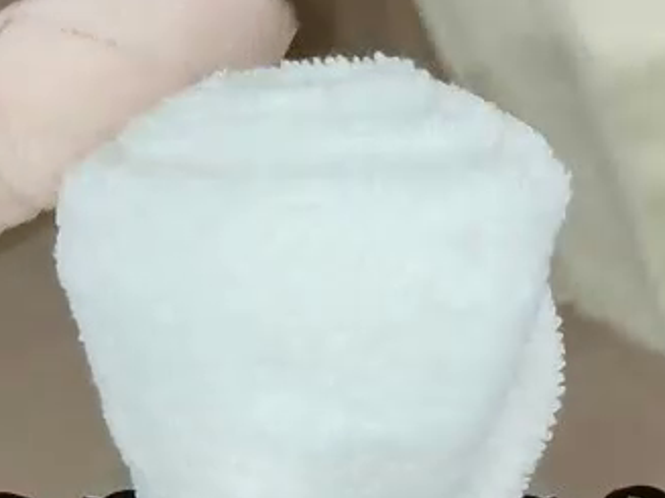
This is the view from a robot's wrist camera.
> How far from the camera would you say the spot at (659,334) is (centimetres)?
Its depth is about 26.7 cm.
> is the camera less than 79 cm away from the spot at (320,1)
Yes.
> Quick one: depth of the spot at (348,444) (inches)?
Close to 3.5 in.
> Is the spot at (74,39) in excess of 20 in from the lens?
No.
